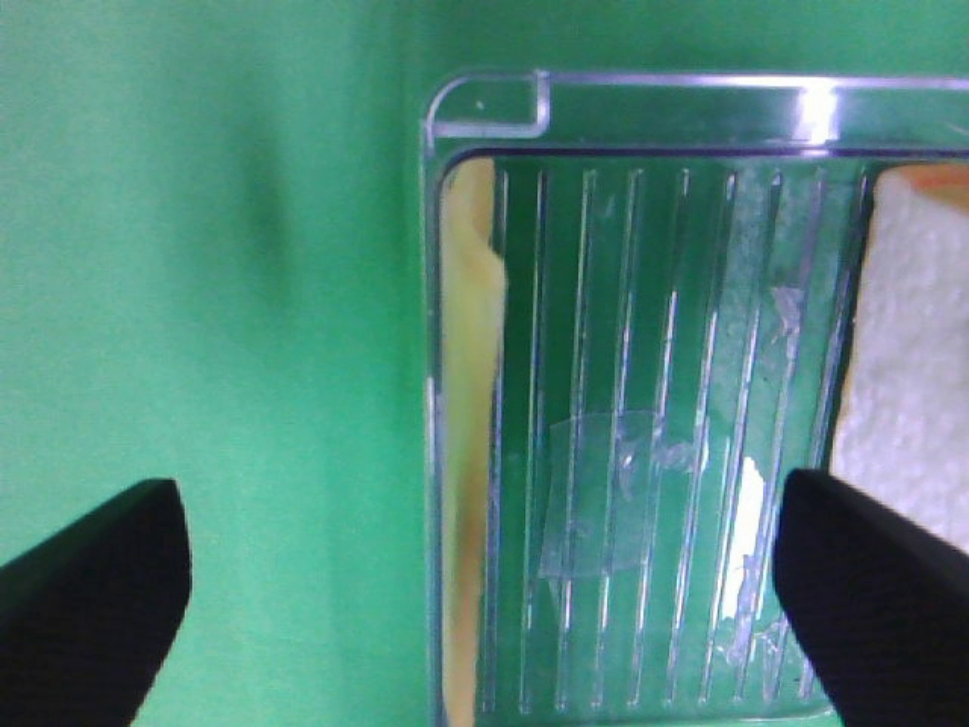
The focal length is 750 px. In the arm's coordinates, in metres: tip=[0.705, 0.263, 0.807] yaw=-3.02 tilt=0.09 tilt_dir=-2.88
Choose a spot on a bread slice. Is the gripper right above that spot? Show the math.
Bread slice: pixel (900, 450)
Where the gripper would land: (477, 502)
Offset right in the picture ≈ 0.100 m
Offset up in the picture ≈ -0.012 m (as if seen from straight overhead; perspective puts the point's pixel above the landing spot)
Picture right, in the arm's axes = (cos(yaw), sin(yaw)) = (cos(-3.02), sin(-3.02)) = (-0.993, -0.121)
Picture up, in the arm's axes = (-sin(yaw), cos(yaw)) = (0.121, -0.993)
Move = offset right × picture right + offset up × picture up = 0.100 × (-0.993, -0.121) + (-0.012) × (0.121, -0.993) = (-0.101, 0.000) m
Target = tip + move = (0.705, 0.263) + (-0.101, 0.000) = (0.604, 0.263) m
Distance to move = √((-0.101)² + 0.000²) = 0.101 m
Lined up (within 0.02 m)? 0.101 ≥ 0.02, so no
